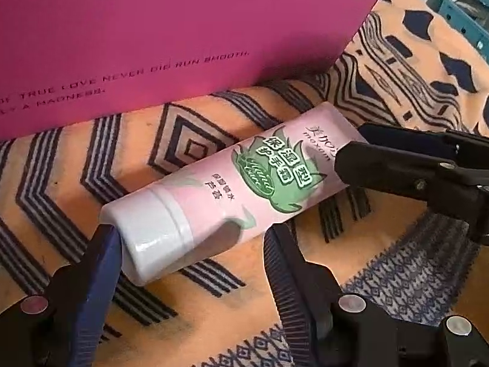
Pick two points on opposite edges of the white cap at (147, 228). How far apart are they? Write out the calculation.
Real size: about 3.1 cm
Endpoints: (131, 193), (167, 272)
Apparent size = sqrt((167 - 131)^2 + (272 - 193)^2) = 87 px
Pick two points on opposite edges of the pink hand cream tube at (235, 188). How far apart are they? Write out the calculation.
Real size: about 3.8 cm
Endpoints: (218, 152), (257, 235)
Apparent size = sqrt((257 - 218)^2 + (235 - 152)^2) = 92 px
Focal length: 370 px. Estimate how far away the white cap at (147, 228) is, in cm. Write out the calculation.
Distance from the camera = focal length * real size / apparent size = 370 * 3.1 / 87 = 13.2 cm
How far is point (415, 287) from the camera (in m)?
0.165
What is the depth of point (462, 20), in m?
0.707
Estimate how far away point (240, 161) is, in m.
0.152
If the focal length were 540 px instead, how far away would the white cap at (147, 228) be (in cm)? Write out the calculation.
Distance from the camera = focal length * real size / apparent size = 540 * 3.1 / 87 = 19.2 cm
